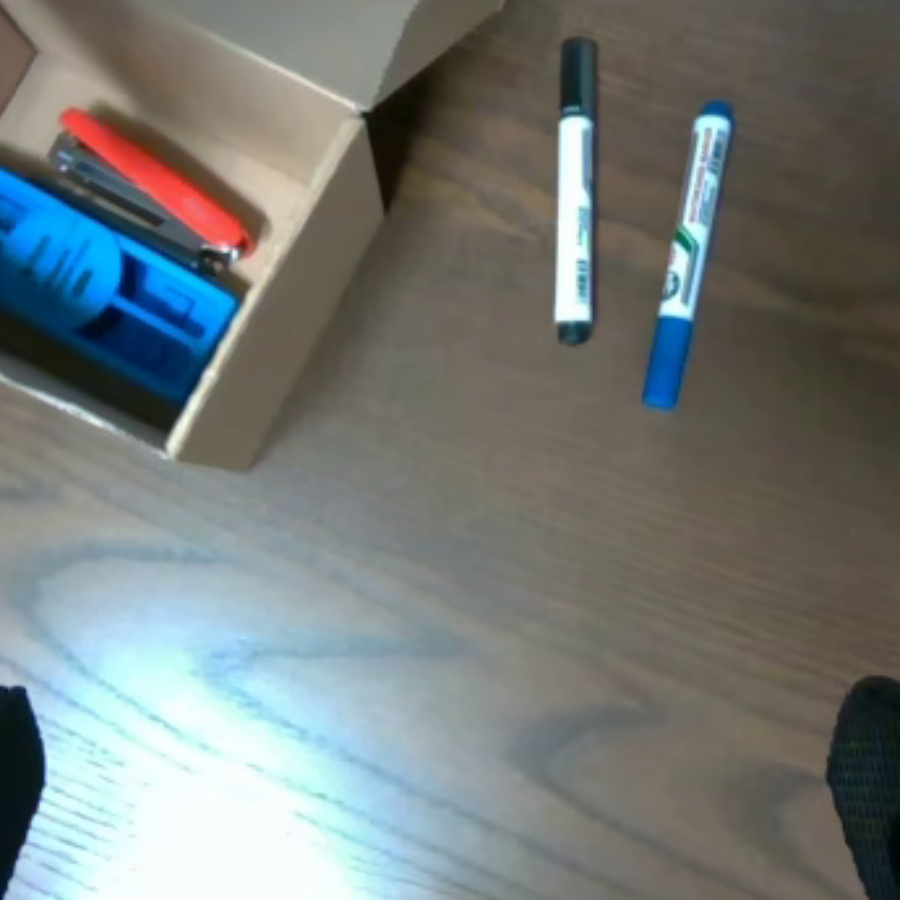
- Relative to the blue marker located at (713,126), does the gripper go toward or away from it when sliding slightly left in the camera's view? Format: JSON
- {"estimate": "away from"}
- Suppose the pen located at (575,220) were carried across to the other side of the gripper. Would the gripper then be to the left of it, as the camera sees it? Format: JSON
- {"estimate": "no"}
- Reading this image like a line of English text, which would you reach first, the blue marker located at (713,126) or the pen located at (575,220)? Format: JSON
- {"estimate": "the pen"}
